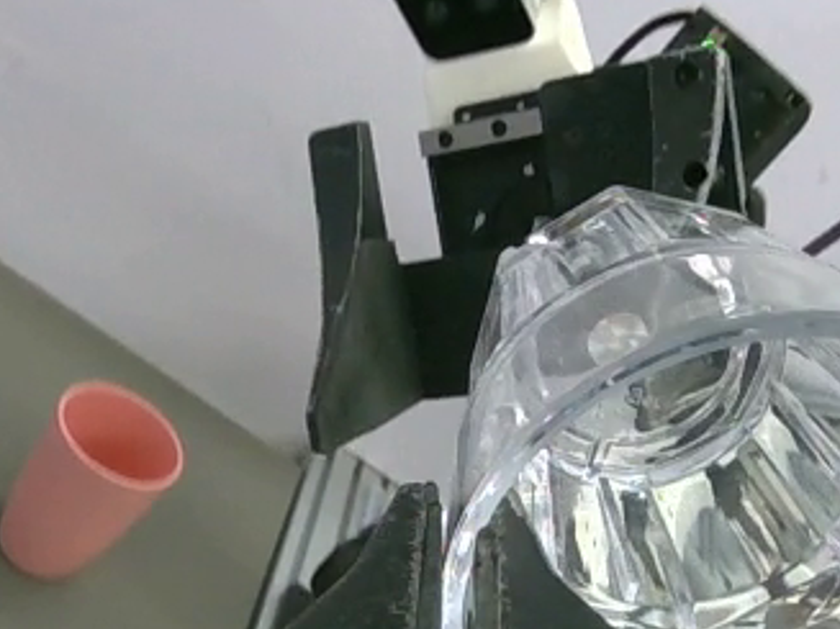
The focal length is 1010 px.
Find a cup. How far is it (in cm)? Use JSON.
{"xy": [47, 537], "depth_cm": 57.8}
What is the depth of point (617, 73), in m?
0.316
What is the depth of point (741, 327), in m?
0.132
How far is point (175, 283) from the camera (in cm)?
86.6
